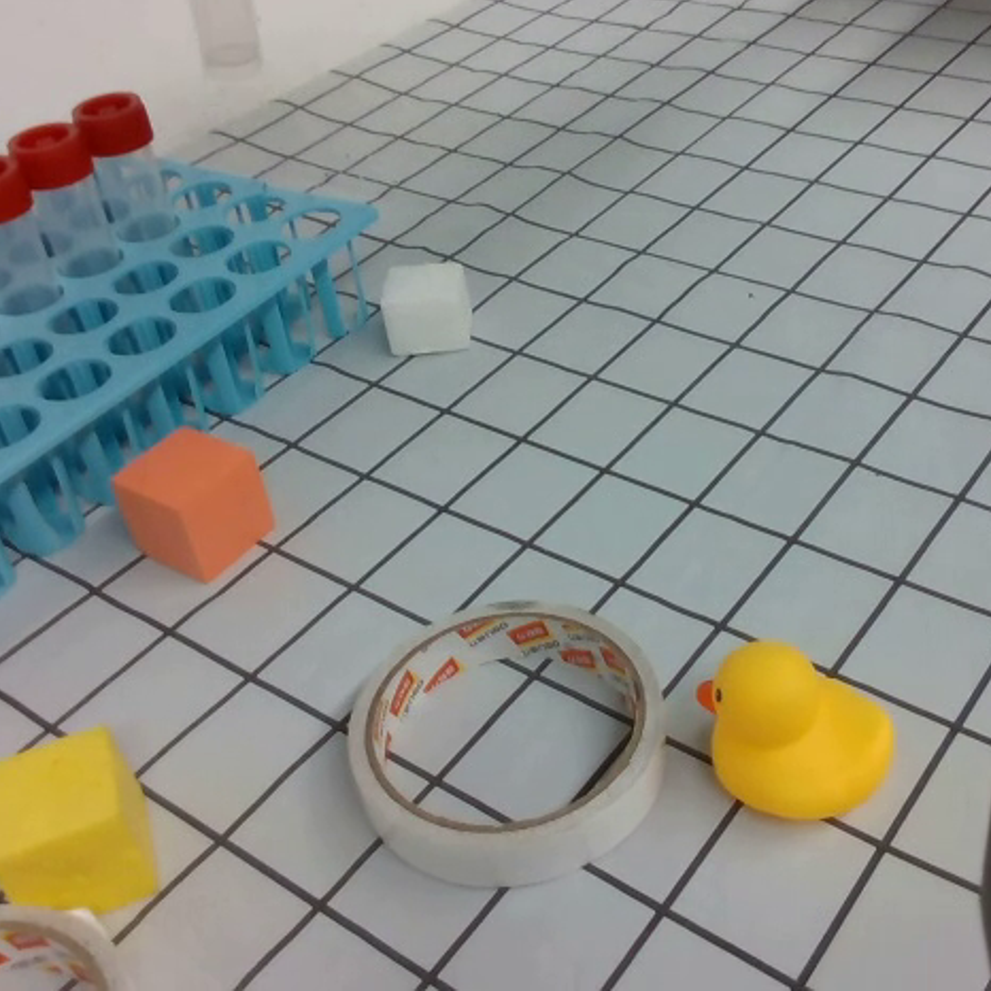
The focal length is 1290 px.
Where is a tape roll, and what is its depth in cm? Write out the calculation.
Location: (545, 847)
Opposite edges: (349, 744), (662, 744)
Size in the image = 662 - 349 = 313 px
True size ≈ 9.0 cm
Depth = focal length · true size / size in the image = 1290 · 9.0 / 313 = 37.1 cm
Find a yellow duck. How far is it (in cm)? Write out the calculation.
Location: (800, 745)
Opposite edges: (707, 682), (868, 794)
Size in the image = √((868 - 707)² + (794 - 682)²) = 196 px
True size ≈ 5.4 cm
Depth = focal length · true size / size in the image = 1290 · 5.4 / 196 = 35.5 cm
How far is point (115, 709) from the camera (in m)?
0.42
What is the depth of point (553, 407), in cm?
53.6
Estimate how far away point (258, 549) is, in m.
0.48
